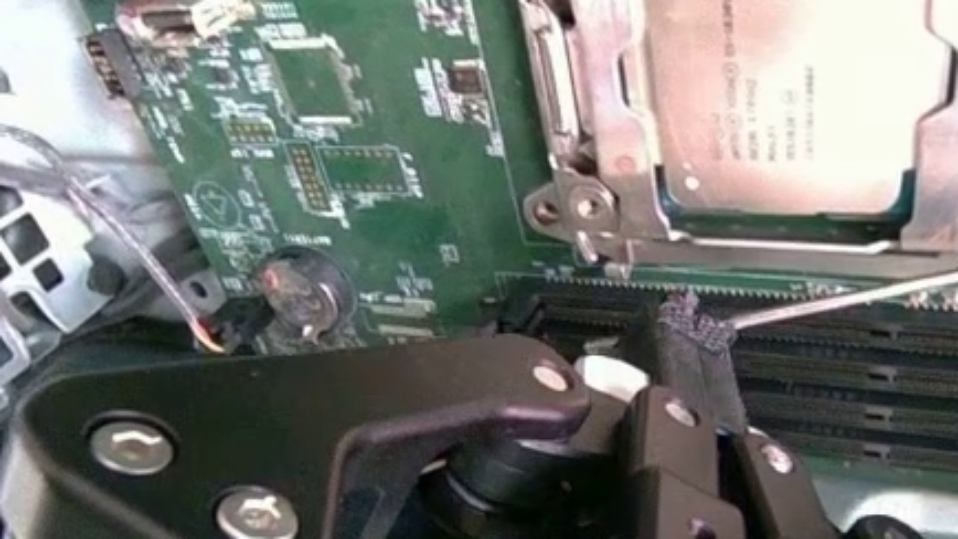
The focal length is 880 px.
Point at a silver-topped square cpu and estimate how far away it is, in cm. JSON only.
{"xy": [786, 67], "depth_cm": 13.0}
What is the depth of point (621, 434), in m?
0.12
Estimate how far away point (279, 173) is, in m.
0.19
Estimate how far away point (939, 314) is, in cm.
15.8
